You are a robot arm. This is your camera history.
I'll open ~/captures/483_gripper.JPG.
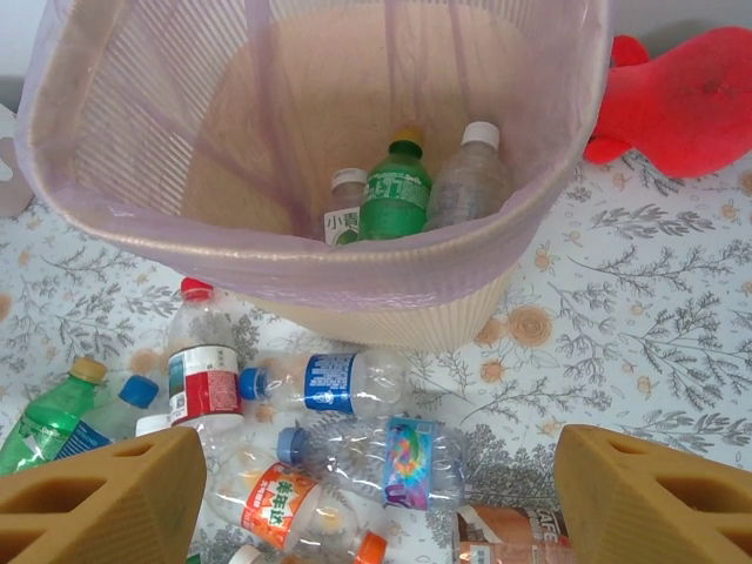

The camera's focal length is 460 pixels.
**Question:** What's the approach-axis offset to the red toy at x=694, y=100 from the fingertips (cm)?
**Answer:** In the pointing direction, the distance still to close between the jaws and the red toy at x=694, y=100 is 35cm.

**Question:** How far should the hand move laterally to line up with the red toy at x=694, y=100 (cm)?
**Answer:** Laterally, the red toy at x=694, y=100 lies away from the gripper tips by 27cm to the right.

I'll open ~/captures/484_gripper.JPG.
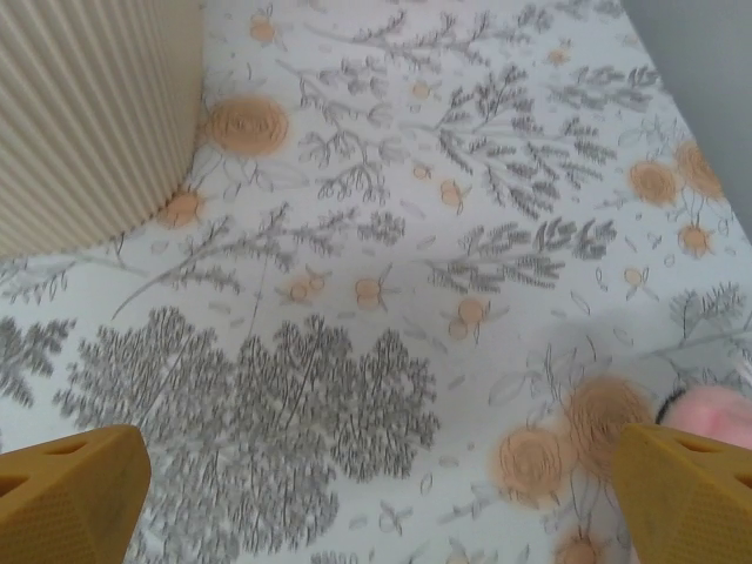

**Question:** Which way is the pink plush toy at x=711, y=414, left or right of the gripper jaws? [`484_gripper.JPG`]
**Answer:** To reach the pink plush toy at x=711, y=414, the hand has to go right.

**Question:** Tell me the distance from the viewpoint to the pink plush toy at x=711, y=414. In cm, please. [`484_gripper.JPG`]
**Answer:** The camera depth at the pink plush toy at x=711, y=414 is 14cm.

